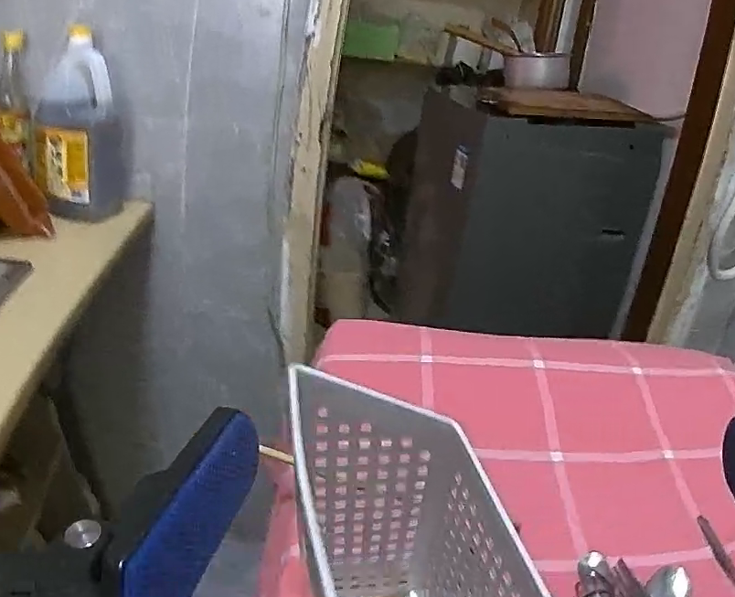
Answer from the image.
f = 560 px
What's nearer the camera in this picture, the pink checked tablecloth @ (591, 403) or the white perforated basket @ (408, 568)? The closer one is the white perforated basket.
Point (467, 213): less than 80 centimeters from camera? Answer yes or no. no
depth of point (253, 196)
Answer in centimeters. Roughly 80.1 centimeters.
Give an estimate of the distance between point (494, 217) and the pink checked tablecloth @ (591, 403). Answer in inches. About 32.1 inches.
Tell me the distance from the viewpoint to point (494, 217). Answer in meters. I'd say 1.223 meters.
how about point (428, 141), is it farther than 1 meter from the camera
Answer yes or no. yes
